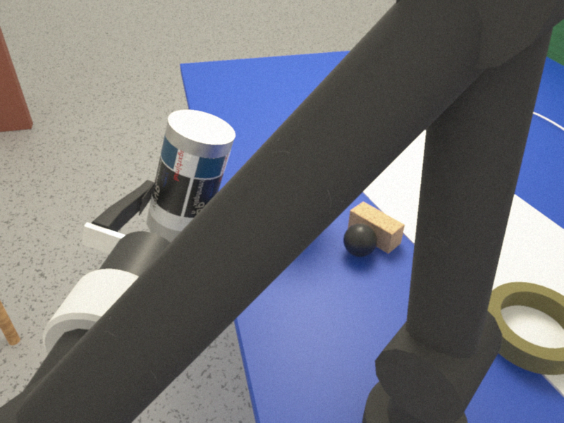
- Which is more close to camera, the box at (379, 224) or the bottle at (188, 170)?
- the bottle
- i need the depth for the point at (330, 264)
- 61.0cm
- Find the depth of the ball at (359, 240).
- 59.4cm
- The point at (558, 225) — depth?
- 67.8cm
